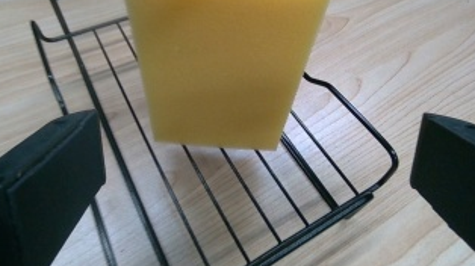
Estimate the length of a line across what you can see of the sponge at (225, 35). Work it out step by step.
Physical size ≈ 6.6 cm
Edge pixels: (133, 31), (313, 39)
Apparent size = sqrt((313 - 133)^2 + (39 - 31)^2) = 180 px
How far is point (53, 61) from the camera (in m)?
0.260
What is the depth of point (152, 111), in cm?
15.8
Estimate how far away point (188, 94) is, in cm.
14.6
